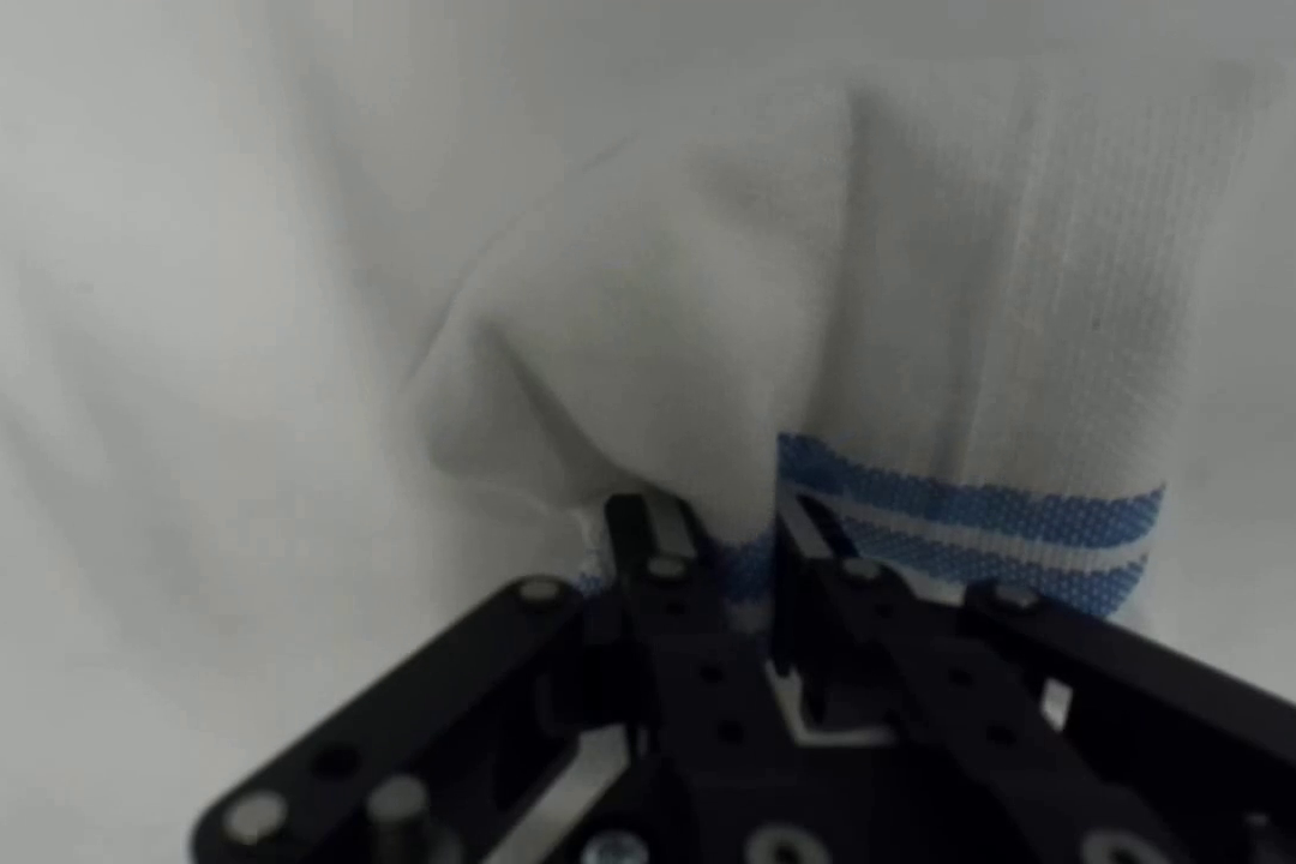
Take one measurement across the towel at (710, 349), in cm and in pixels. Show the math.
Physical span ≈ 12.5 cm
Edges: (423, 359), (1189, 333)
Span in the image = √((1189 - 423)² + (359 - 333)²) = 766 px
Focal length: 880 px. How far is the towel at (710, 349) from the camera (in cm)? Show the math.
Depth = focal length × physical span / span in the image = 880 × 12.5 / 766 = 14.4 cm
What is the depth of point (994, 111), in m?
0.133
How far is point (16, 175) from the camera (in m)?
0.169
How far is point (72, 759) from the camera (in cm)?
23.0
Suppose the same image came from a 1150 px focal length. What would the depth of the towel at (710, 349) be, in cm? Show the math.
Depth = focal length × physical span / span in the image = 1150 × 12.5 / 766 = 18.8 cm
